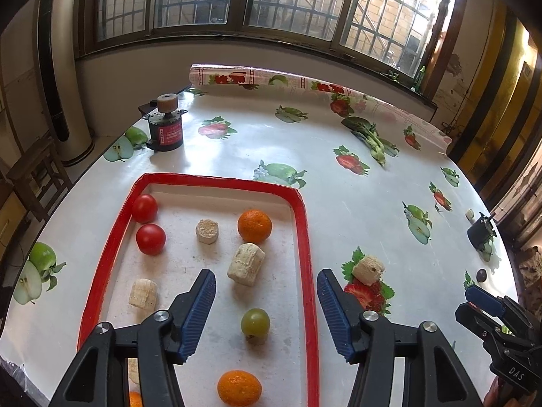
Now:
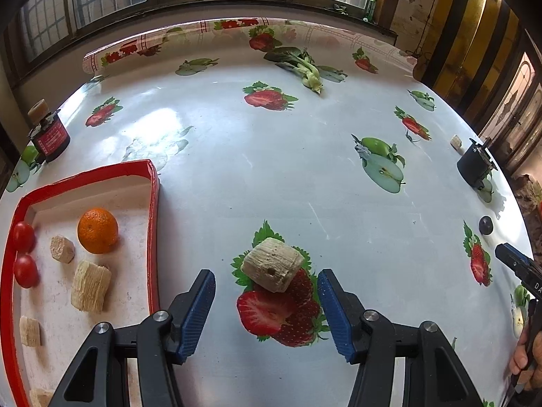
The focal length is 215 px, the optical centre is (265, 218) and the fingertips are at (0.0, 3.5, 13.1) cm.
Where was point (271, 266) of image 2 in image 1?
[373, 266]
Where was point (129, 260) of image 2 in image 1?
[273, 253]
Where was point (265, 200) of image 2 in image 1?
[358, 234]
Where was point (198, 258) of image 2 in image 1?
[322, 261]
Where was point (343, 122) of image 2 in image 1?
[398, 192]
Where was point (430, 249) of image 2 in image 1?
[442, 283]
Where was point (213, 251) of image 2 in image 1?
[333, 259]
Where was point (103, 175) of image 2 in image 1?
[250, 186]
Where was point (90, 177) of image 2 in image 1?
[236, 183]
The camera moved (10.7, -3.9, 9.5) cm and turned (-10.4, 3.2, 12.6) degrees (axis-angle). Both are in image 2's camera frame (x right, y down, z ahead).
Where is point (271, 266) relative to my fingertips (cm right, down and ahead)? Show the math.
Match in image 1: (373, 266)
Lens distortion: too large to triangulate
Depth ≈ 12.2 cm
Right of the camera = (x - centre x) × depth / focal length = (271 - 265) × 12.2 / 215 = 0.3 cm
Down from the camera = (y - centre y) × depth / focal length = (266 - 218) × 12.2 / 215 = 2.7 cm
From the fingertips = (right, down, depth) - fingertips = (0.3, 2.7, 12.2) - (0.0, 3.5, 13.1) = (0.3, -0.8, -0.9) cm
If I closed now, would that point be between the fingertips? yes
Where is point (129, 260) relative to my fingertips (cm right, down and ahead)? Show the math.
Match in image 1: (273, 253)
Lens distortion: too large to triangulate
Depth ≈ 14.3 cm
Right of the camera ≈ -10.8 cm
Down from the camera ≈ 3.3 cm
From the fingertips = (right, down, depth) - fingertips = (-10.8, 3.3, 14.3) - (0.0, 3.5, 13.1) = (-10.8, -0.2, 1.2) cm
If I closed now, would that point be between the fingertips? no
